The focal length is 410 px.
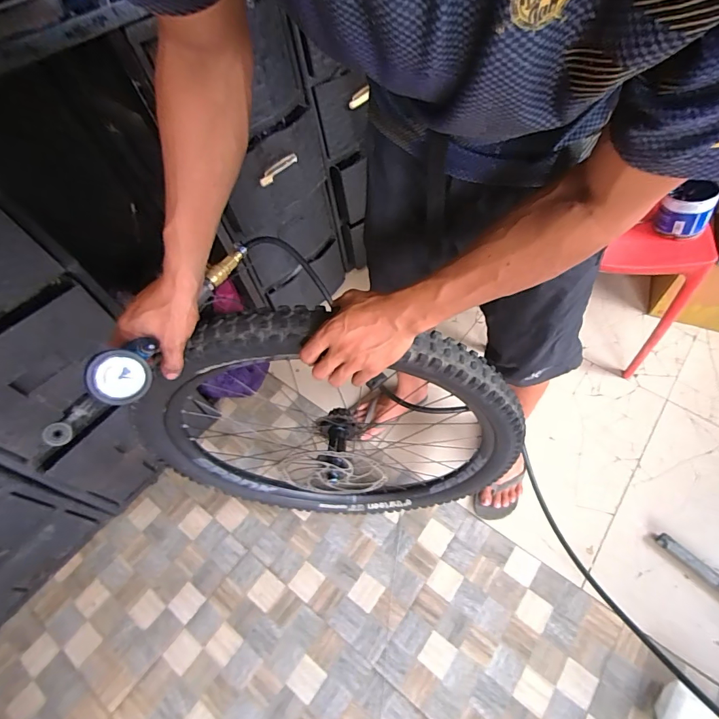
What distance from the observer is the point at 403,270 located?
2.197ft

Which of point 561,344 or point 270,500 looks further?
point 270,500

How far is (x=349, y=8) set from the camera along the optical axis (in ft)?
0.86

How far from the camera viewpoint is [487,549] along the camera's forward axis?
3.110 ft

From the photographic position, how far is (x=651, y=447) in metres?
1.01

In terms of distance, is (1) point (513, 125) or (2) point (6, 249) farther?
(2) point (6, 249)

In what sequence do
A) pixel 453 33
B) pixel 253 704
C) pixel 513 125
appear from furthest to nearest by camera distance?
pixel 253 704, pixel 513 125, pixel 453 33

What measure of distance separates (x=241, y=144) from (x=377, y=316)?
23.2cm

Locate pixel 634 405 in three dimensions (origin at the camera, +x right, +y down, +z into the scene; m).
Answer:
(0.793, 0.137, 1.081)

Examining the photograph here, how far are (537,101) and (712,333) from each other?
1.34m

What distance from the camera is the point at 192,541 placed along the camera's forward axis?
1089mm

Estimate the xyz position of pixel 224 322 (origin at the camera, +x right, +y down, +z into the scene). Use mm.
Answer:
(-167, -44, 541)

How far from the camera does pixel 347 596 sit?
3.118ft

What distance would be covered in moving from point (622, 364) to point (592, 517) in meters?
0.49

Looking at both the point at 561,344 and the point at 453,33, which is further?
the point at 561,344

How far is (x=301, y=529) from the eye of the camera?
1051 millimetres

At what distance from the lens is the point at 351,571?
975 millimetres

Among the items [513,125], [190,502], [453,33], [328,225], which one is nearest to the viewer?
[453,33]

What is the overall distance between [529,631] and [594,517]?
0.31m

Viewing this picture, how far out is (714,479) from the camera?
0.94m

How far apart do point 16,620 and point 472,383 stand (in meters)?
1.22

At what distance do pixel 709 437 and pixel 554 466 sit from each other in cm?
44.5

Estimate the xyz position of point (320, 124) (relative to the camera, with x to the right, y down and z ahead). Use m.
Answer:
(-0.092, -0.604, 1.097)
